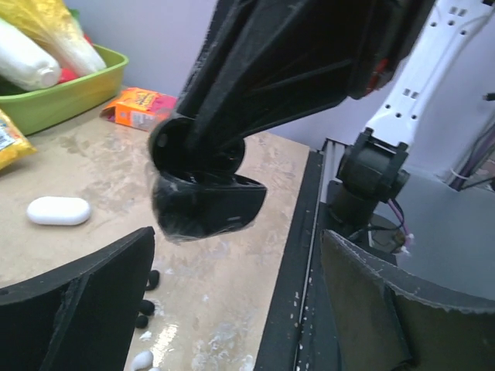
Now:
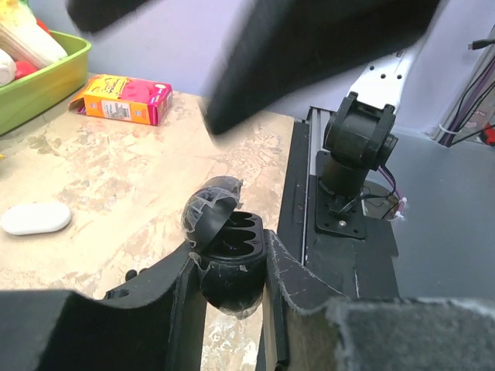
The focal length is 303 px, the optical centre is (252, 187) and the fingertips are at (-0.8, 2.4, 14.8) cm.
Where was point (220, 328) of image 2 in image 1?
[219, 337]
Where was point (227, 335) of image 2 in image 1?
[225, 344]
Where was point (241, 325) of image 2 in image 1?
[241, 337]
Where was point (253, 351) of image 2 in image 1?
[250, 363]
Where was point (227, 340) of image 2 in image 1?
[226, 350]
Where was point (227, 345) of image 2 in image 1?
[225, 354]
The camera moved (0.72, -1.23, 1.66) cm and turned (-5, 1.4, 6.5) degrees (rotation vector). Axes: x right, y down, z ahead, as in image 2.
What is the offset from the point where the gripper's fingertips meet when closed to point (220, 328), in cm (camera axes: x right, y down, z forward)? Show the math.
Match in image 1: (219, 337)
Lens distortion: small
Corrected for the turn = (219, 337) rotated by (5, -1.4, -6.5) degrees = (228, 309)
Shift in y = 309 - 328 = -19 px
Pixels from centre = 309 - 187 = 122 px
Depth = (focal length * move down - pixels from centre * move ahead) / shift = (303 * (-1.23) - 122 * 1.66) / (-19) = (-372.69 - 202.52) / (-19) = -575.21 / (-19) = 30.3 cm
Right of the camera = (x - centre x) * depth / focal length = (220 - 252) * 30.3 / 303 = -3.2 cm
Down from the camera = (y - centre y) * depth / focal length = (328 - 187) * 30.3 / 303 = 14.1 cm
From the fingertips = (right, down, depth) - fingertips = (-3.2, 14.1, 30.3) - (-0.8, 2.4, 14.8) = (-2.4, 11.7, 15.5) cm
Is that point where the fingertips would close? no
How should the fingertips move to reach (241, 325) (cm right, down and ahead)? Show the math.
Match in image 1: (241, 337)
Lens distortion: small
Corrected for the turn = (241, 337) rotated by (5, -1.4, -6.5) degrees = (249, 306)
Shift in y = 306 - 325 = -19 px
Pixels from centre = 306 - 187 = 119 px
Depth = (focal length * move down - pixels from centre * move ahead) / shift = (303 * (-1.23) - 119 * 1.66) / (-19) = (-372.69 - 197.54) / (-19) = -570.23 / (-19) = 30.0 cm
Right of the camera = (x - centre x) * depth / focal length = (241 - 252) * 30.0 / 303 = -1.1 cm
Down from the camera = (y - centre y) * depth / focal length = (325 - 187) * 30.0 / 303 = 13.7 cm
From the fingertips = (right, down, depth) - fingertips = (-1.1, 13.7, 30.0) - (-0.8, 2.4, 14.8) = (-0.3, 11.3, 15.2) cm
Is that point where the fingertips would close? no
